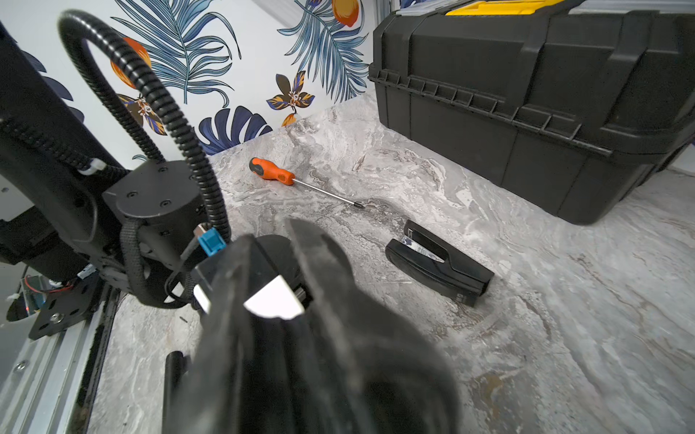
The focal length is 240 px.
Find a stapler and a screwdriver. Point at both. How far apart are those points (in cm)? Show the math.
Stapler: pixel (421, 255), depth ≈ 26.3 cm
Screwdriver: pixel (264, 167), depth ≈ 46.3 cm
Offset across the image ≈ 26.0 cm
Depth offset = 46.3 − 26.3 = 20.0 cm
Straight-line distance = √(offset across the image² + depth offset²) = √(26.0² + 20.0²) = 32.8 cm
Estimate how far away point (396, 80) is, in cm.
42.2
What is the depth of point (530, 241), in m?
0.28
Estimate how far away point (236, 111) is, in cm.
65.7
